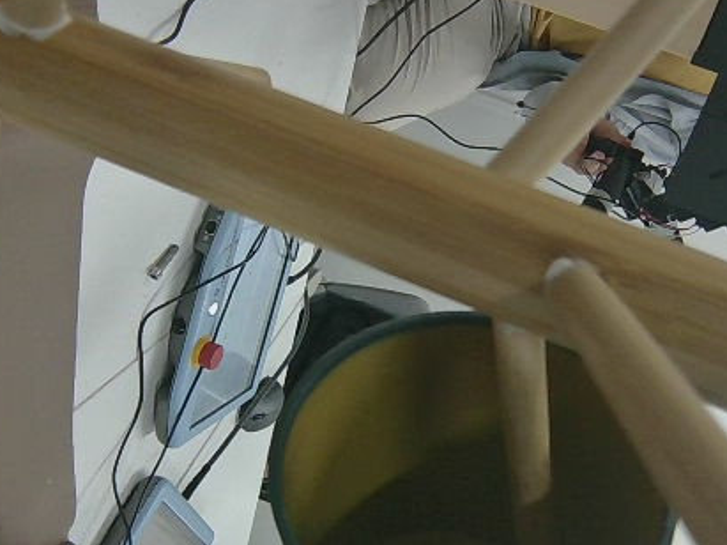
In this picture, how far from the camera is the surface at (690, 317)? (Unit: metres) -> 0.128m.
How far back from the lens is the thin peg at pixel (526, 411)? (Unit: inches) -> 6.4in.
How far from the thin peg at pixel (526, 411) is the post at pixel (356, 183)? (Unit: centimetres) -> 5.9cm.
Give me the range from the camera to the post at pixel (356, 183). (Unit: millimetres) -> 140mm.
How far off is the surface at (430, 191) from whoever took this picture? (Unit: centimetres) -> 13.8cm.
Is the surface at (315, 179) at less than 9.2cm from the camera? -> No.
